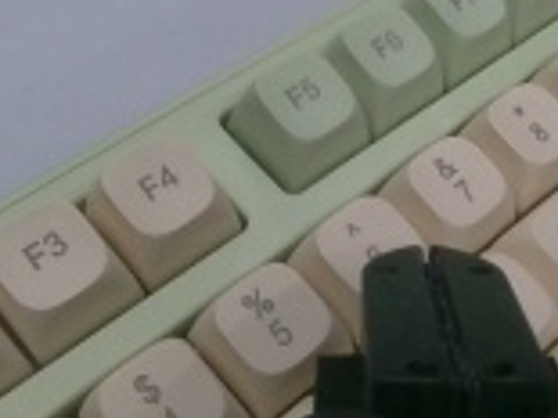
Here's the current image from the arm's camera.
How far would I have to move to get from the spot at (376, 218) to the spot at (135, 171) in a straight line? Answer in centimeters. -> Just about 3.7 cm.
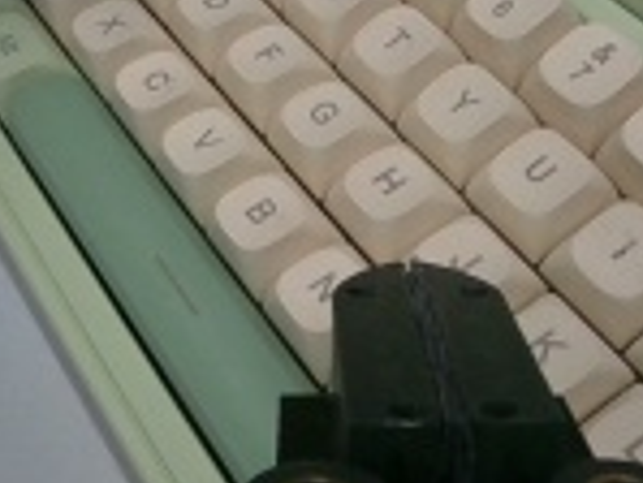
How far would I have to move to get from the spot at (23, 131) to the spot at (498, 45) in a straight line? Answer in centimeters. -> Just about 8.8 cm.
